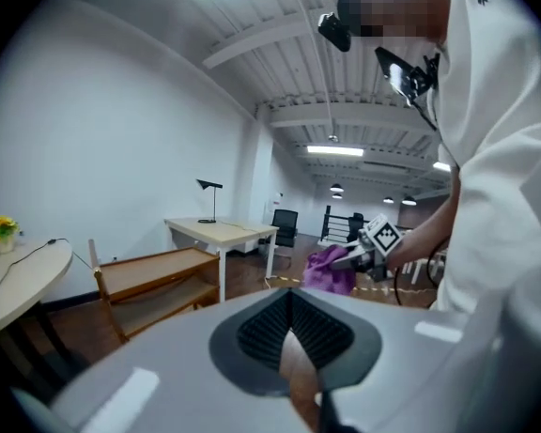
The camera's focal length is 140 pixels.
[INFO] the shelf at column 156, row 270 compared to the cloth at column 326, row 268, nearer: the cloth
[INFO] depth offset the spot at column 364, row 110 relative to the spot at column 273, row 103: -0.51 metres
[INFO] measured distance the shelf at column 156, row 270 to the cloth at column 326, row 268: 0.72 metres
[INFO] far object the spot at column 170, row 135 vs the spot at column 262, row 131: the spot at column 262, row 131
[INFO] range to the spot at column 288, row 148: 3.43 metres
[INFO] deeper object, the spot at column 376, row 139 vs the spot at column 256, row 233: the spot at column 376, row 139
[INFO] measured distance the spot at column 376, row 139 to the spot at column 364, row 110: 1.12 metres
